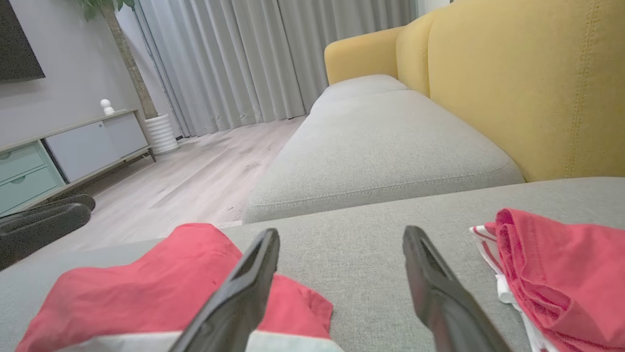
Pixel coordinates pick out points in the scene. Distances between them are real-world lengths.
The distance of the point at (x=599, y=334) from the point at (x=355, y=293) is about 16 centimetres.
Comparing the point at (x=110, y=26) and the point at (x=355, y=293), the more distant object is the point at (x=110, y=26).
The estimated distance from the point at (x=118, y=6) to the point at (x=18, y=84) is 109 centimetres.
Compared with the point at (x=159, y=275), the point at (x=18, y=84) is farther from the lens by 210 centimetres.
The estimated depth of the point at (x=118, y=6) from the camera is 290 centimetres.
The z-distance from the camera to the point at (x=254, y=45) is 358 centimetres.
